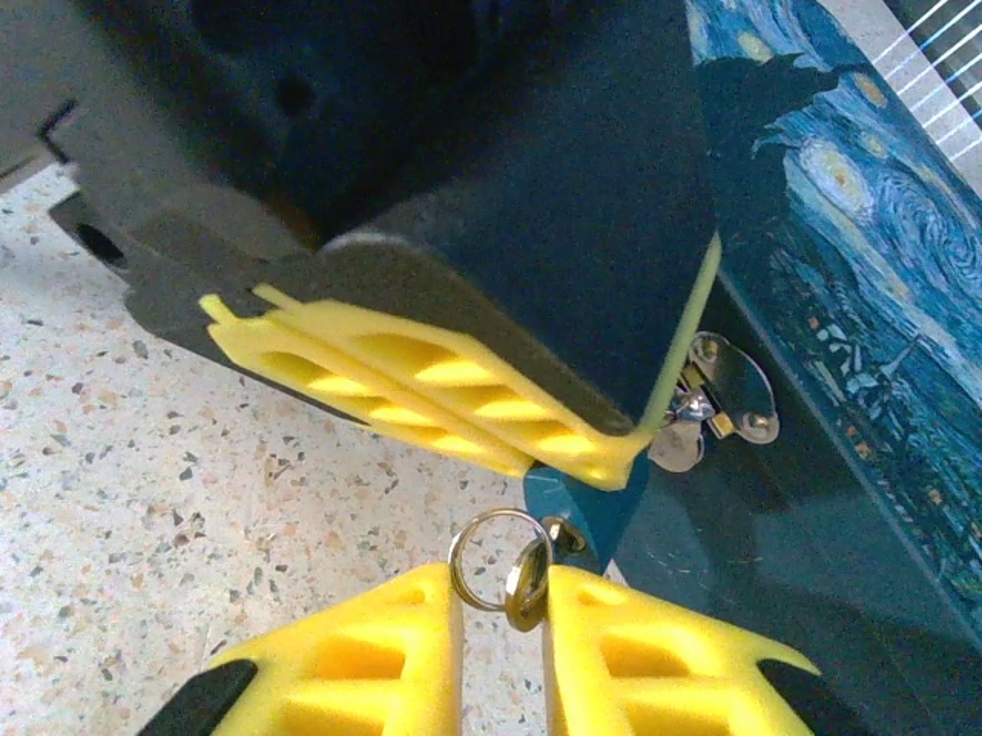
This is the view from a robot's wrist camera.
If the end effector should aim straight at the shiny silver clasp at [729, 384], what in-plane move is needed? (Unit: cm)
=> Right 4.2 centimetres, up 2.2 centimetres.
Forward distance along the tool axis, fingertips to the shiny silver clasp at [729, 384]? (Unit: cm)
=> 3.0 centimetres.
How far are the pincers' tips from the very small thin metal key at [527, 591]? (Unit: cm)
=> 0.6 centimetres.
